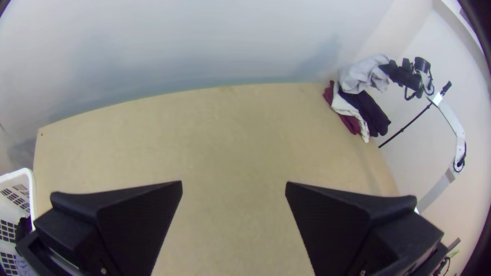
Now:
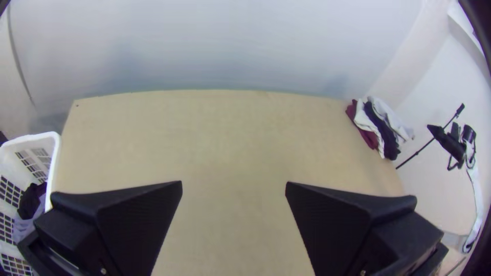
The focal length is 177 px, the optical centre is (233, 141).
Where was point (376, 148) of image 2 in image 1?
[358, 133]
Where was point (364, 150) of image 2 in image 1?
[347, 136]
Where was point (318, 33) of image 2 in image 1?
[288, 15]
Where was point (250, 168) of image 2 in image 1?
[218, 180]
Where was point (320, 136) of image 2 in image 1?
[295, 129]
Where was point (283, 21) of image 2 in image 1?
[246, 6]
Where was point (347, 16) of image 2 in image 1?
out of view
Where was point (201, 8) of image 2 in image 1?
[149, 6]
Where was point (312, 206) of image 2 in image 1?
on the gripper
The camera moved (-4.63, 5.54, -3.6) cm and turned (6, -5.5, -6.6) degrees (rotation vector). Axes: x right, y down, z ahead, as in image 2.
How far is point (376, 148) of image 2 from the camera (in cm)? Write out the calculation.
In image 1: (358, 133)
Lens distortion: too large to triangulate
Depth by eye ≈ 58.7 cm
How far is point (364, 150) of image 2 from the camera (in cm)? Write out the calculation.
In image 1: (347, 136)
Lens distortion: too large to triangulate
Depth by eye ≈ 55.4 cm
